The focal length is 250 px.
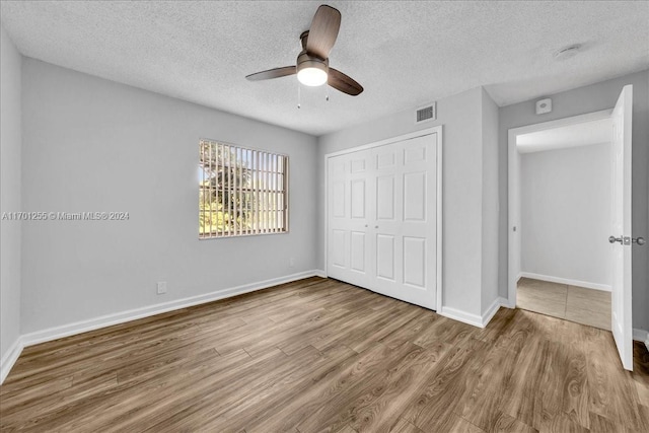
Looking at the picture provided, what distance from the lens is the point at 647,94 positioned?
2.33 m

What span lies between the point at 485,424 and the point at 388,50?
267 cm

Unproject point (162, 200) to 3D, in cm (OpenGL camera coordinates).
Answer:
(-189, 19, -297)

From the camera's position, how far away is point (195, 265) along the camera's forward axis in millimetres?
3225

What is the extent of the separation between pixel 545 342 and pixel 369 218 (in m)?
2.30

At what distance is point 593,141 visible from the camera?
3814 millimetres

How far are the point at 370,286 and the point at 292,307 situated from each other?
127cm

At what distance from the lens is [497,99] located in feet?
9.87

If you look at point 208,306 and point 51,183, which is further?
point 208,306

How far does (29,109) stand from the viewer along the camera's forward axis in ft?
7.38

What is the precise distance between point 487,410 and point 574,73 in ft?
9.89

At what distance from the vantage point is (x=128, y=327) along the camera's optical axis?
8.57ft

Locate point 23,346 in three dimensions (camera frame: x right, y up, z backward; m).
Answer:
(-2.60, -1.12, -2.20)

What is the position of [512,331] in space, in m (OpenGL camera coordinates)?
(1.89, -1.15, -2.55)

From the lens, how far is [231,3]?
1.65 m

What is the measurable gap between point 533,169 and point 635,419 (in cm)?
412

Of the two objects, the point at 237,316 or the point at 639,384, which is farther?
the point at 237,316

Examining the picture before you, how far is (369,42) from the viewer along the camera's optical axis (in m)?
2.00

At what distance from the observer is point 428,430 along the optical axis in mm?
1419

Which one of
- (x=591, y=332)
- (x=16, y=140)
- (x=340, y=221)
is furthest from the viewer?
(x=340, y=221)

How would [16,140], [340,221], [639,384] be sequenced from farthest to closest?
1. [340,221]
2. [16,140]
3. [639,384]

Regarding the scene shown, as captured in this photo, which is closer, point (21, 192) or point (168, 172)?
point (21, 192)

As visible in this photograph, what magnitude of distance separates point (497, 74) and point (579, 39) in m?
0.58
